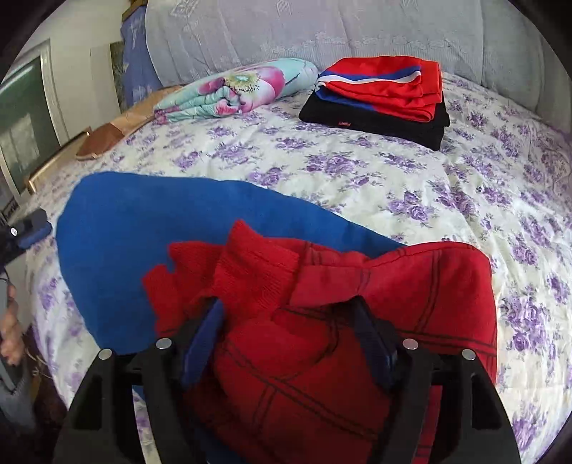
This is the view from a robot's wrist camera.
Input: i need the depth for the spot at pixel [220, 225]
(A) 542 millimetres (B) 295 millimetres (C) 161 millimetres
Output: (C)
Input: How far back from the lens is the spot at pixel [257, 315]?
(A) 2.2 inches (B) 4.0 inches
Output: (B)
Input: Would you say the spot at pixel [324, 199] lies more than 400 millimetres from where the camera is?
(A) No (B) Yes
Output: (A)
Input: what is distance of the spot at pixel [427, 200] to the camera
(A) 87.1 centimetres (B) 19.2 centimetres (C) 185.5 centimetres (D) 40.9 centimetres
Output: (B)
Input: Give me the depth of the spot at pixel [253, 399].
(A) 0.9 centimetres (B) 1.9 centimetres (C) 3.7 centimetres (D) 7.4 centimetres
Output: (D)
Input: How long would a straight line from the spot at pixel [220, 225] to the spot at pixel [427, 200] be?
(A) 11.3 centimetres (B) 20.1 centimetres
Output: (B)
